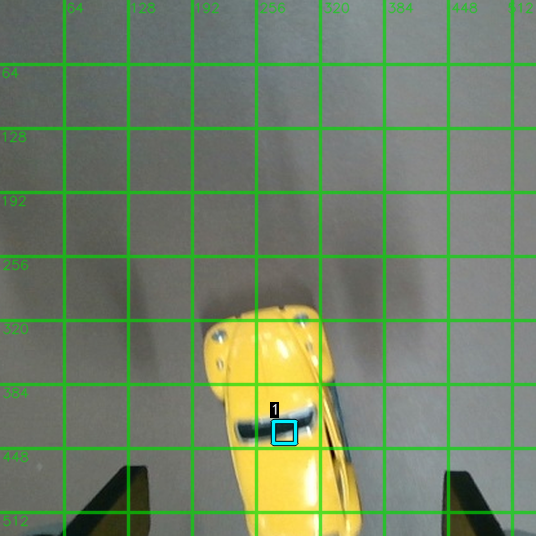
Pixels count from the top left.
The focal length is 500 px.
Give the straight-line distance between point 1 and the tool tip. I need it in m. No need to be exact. 0.02 metres.
